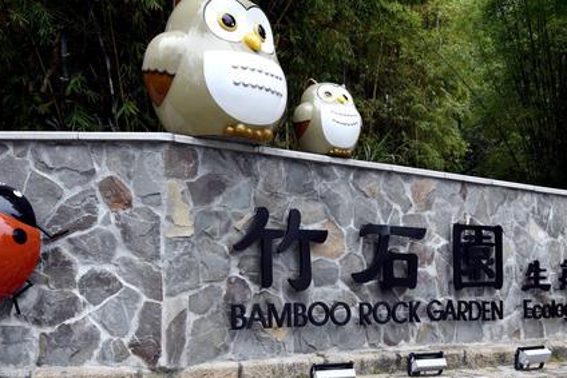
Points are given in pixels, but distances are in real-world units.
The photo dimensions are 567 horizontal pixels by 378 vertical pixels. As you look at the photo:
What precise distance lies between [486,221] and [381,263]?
4.63 feet

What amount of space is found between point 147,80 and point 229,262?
4.61 feet

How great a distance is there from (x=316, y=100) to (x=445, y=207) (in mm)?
1551

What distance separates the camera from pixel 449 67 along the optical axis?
10720mm

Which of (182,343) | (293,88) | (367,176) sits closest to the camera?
(182,343)

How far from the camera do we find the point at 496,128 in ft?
43.3

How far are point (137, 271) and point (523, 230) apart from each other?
389 cm

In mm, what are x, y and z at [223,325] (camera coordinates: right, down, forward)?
(-416, 990, 5483)

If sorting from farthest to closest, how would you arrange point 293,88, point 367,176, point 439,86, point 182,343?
point 439,86, point 293,88, point 367,176, point 182,343

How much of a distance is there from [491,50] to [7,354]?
32.8 feet

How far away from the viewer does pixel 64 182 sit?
17.9ft

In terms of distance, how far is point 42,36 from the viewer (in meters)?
6.33

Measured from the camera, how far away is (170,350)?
17.2ft

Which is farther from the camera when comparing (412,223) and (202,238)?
(412,223)

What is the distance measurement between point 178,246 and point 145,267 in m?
0.27

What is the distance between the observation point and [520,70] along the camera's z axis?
12.1m

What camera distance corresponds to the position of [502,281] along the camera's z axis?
22.8 ft

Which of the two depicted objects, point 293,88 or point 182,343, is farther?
point 293,88

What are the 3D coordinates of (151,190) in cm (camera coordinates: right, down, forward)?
(-88, 2, 540)

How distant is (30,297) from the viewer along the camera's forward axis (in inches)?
209

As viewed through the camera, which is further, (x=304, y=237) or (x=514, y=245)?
(x=514, y=245)

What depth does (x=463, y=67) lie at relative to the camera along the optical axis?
37.0ft

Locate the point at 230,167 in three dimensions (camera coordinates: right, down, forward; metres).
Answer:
(-0.37, -0.15, 5.67)
